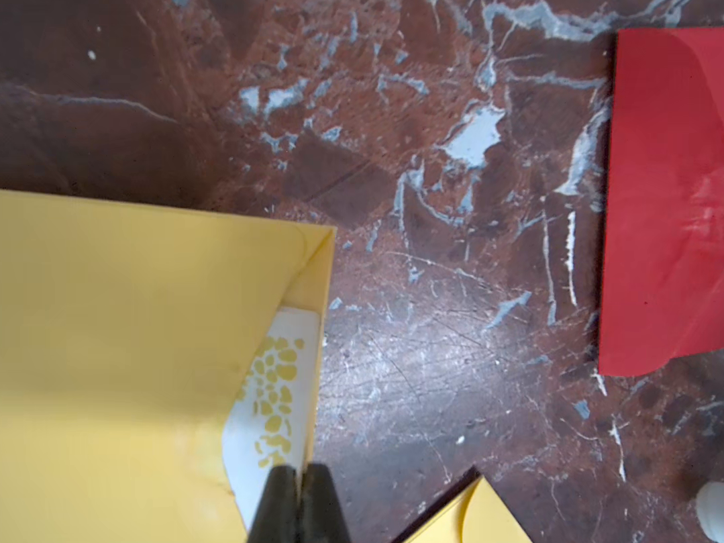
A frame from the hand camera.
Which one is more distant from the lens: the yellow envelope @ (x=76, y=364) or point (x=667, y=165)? Point (x=667, y=165).
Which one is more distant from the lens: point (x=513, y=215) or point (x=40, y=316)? Point (x=513, y=215).
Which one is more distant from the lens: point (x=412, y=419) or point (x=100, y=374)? Point (x=412, y=419).
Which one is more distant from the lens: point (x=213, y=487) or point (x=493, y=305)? Point (x=493, y=305).
